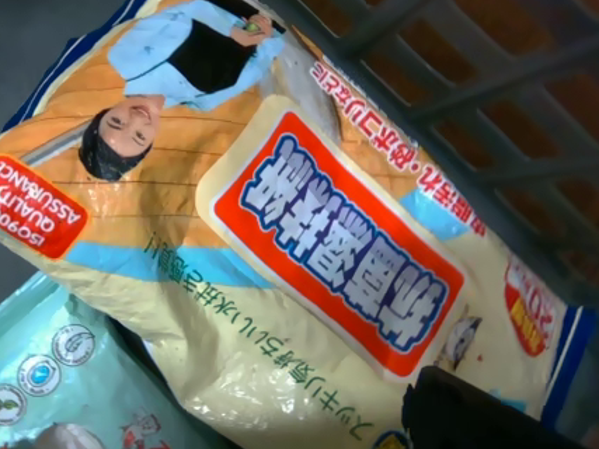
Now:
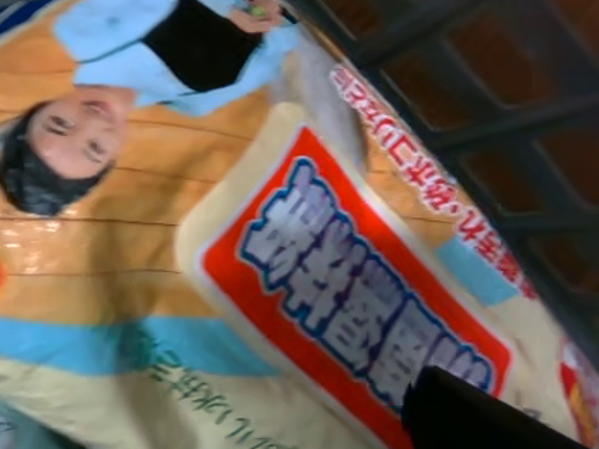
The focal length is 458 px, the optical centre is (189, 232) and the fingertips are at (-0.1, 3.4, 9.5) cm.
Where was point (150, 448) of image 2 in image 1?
[185, 332]
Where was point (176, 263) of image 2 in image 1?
[196, 210]
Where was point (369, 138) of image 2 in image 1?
[342, 116]
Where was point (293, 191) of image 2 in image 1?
[279, 158]
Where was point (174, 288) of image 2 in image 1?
[196, 227]
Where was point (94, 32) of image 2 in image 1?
[136, 58]
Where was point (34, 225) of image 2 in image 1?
[105, 186]
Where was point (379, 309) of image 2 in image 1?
[353, 243]
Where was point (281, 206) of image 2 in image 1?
[270, 170]
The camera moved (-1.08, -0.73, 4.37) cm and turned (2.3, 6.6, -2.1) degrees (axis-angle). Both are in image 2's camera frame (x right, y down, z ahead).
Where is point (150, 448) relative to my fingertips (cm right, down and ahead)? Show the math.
Same point in image 1: (185, 332)
Lens distortion: small
With the camera's turn undone = (185, 332) rotated by (-2.3, -6.6, 2.1) degrees = (128, 351)
Shift in y = 351 − 448 = -97 px
Pixels from centre = 351 − 232 = 119 px
Depth = (focal length × move down − pixels from centre × move ahead) ÷ shift = (458 × (-0.73) − 119 × 4.37) ÷ (-97) = (-334.34 − 520.03) ÷ (-97) = -854.37 ÷ (-97) = 8.8 cm
Right of the camera = (x − centre x) × depth ÷ focal length = (150 − 189) × 8.8 ÷ 458 = -0.7 cm
Down from the camera = (y − centre y) × depth ÷ focal length = (448 − 232) × 8.8 ÷ 458 = 4.2 cm
From the fingertips = (right, down, depth) − fingertips = (-0.7, 4.2, 8.8) − (-0.1, 3.4, 9.5) = (-0.6, 0.8, -0.7) cm
Between the fingers? yes
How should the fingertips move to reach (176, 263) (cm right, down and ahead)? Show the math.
Same point in image 1: (196, 210)
Lens distortion: small
With the camera's turn undone = (196, 210) rotated by (-2.3, -6.6, 2.1) degrees = (144, 228)
Shift in y = 228 − 263 = -35 px
Pixels from centre = 228 − 232 = -4 px
Depth = (focal length × move down − pixels from centre × move ahead) ÷ shift = (458 × (-0.73) − (-4) × 4.37) ÷ (-35) = (-334.34 − (-17.48)) ÷ (-35) = -316.86 ÷ (-35) = 9.1 cm
Right of the camera = (x − centre x) × depth ÷ focal length = (176 − 189) × 9.1 ÷ 458 = -0.3 cm
Down from the camera = (y − centre y) × depth ÷ focal length = (263 − 232) × 9.1 ÷ 458 = 0.6 cm
From the fingertips = (right, down, depth) − fingertips = (-0.3, 0.6, 9.1) − (-0.1, 3.4, 9.5) = (-0.2, -2.8, -0.4) cm
Between the fingers? no
